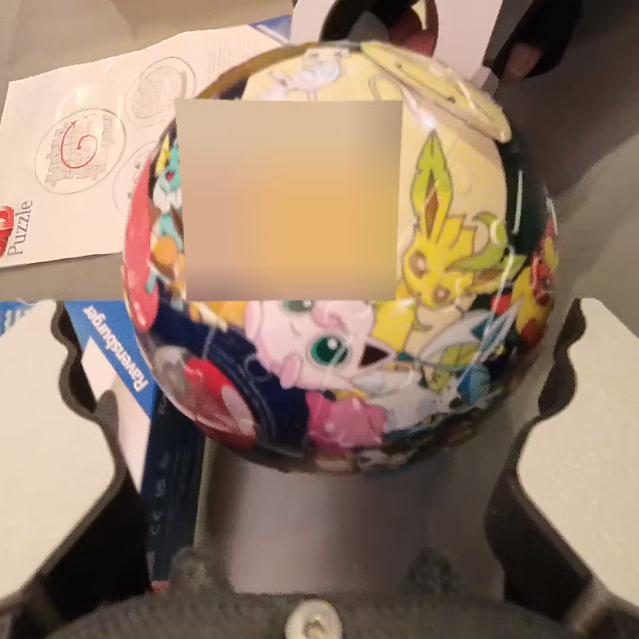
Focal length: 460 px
* **sensor-to-point x=318, y=461 distance:** 11 cm
* **camera range to point x=470, y=98:** 10 cm
* **point x=190, y=24 depth from viewpoint:** 30 cm
